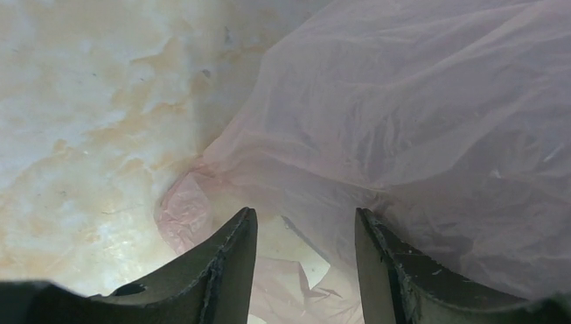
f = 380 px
Report the depth value at the point at [127, 191]. Give it in mm. A rough figure will do.
220
the depth at the point at [117, 62]? Give it in mm. A rough figure will do.
206
Depth to the point at [145, 158], please. Give it in mm. A rough figure will do.
222
what depth is the point at [75, 52] at
Give it in mm. A rough figure will do.
197
Please report the distance between the lens and the point at [78, 169]. Give it in mm. A rough figure will do.
206
